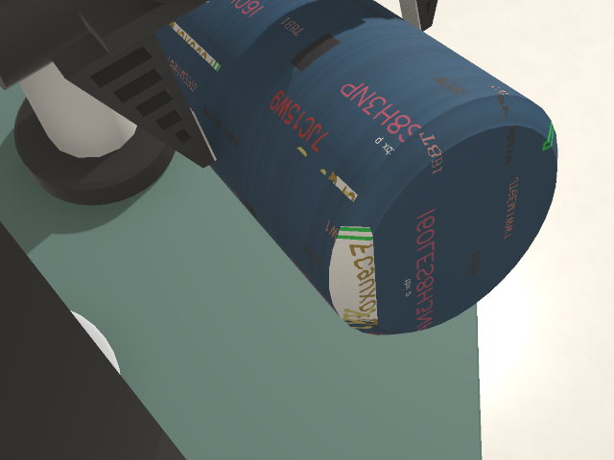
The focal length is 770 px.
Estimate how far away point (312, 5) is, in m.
0.241
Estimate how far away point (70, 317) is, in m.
0.224
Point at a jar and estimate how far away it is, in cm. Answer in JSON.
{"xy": [367, 152], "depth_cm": 19.7}
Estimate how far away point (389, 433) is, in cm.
57.9
